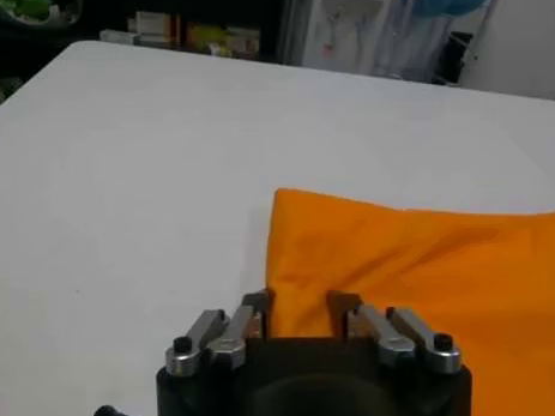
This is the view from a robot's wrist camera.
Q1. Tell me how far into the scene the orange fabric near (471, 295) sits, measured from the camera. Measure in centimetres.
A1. Looks like 25.1 cm.

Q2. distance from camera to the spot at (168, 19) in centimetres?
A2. 164.6 cm or so.

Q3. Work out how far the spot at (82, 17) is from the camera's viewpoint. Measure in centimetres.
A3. It's 163.9 cm away.

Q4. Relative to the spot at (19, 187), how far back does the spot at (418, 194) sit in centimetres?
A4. 6.9 cm farther.

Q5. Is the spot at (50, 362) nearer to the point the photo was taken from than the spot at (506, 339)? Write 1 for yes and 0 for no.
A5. 1

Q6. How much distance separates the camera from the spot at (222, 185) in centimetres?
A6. About 31.8 cm.

